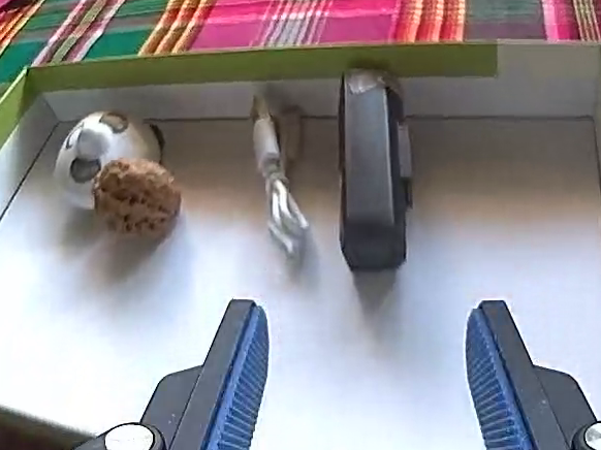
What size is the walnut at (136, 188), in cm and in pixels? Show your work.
Physical size ≈ 2.6 cm
Edges: (132, 234), (140, 159)
Size in the image = √((140 - 132)² + (234 - 159)²) = 75 px
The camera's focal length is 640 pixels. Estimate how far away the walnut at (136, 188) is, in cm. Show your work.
Distance = focal length · physical size / size in the image = 640 · 2.6 / 75 = 22.2 cm
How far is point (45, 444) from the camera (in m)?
0.170
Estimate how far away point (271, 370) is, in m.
0.179
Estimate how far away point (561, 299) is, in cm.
17.7
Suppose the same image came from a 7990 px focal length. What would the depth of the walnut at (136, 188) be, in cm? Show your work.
Distance = focal length · physical size / size in the image = 7990 · 2.6 / 75 = 277.0 cm
